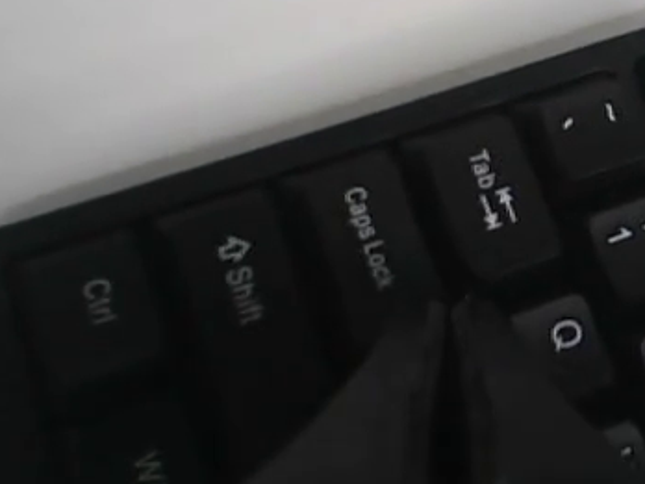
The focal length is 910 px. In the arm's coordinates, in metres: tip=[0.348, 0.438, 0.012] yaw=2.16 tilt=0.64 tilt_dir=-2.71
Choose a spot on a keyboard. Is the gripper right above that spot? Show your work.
Keyboard: at (644, 190)
Spot straight below the gripper: (421, 414)
Offset right in the picture: about 0.031 m
Offset up in the picture: about 0.032 m
Picture right, in the arm's axes = (cos(yaw), sin(yaw)) = (cos(2.16), sin(2.16)) = (-0.556, 0.831)
Picture up, in the arm's axes = (-sin(yaw), cos(yaw)) = (-0.831, -0.556)
Move = offset right * picture right + offset up * picture up = 0.031 * (-0.556, 0.831) + 0.032 * (-0.831, -0.556) = (-0.044, 0.008) m
Goal = tip + move = (0.348, 0.438) + (-0.044, 0.008) = (0.304, 0.446) m
Distance to move = sqrt((-0.044)^2 + 0.008^2) = 0.045 m
Lined up (within 0.02 m)? 0.045 >= 0.02, so no
